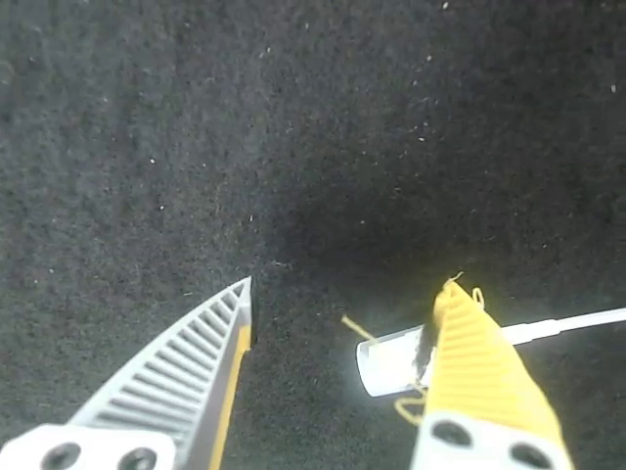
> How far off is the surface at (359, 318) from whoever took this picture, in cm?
14.8
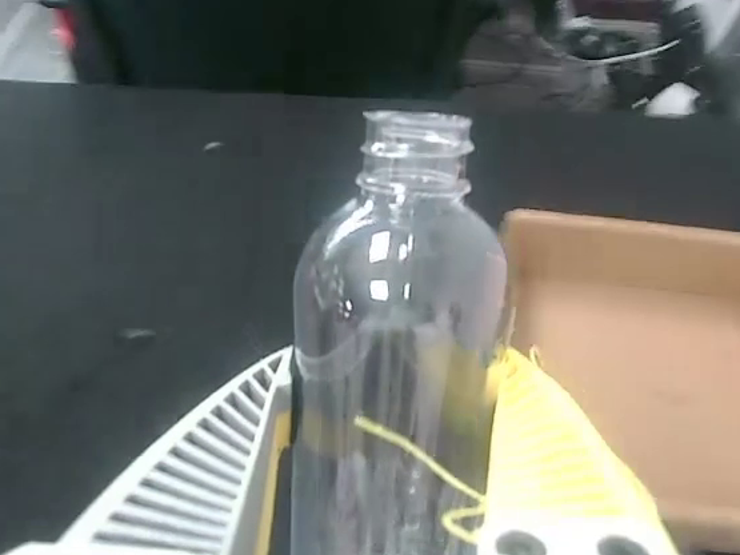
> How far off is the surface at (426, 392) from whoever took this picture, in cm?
11.2
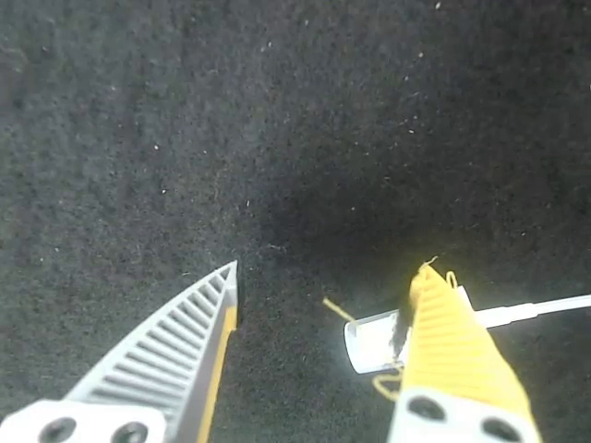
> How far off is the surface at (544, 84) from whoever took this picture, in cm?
12.4
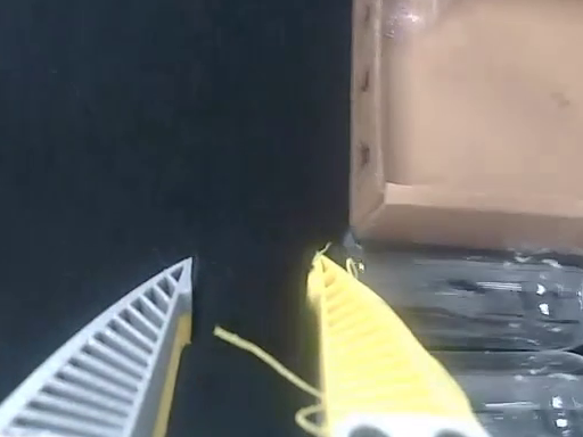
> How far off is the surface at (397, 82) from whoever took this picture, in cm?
25.0
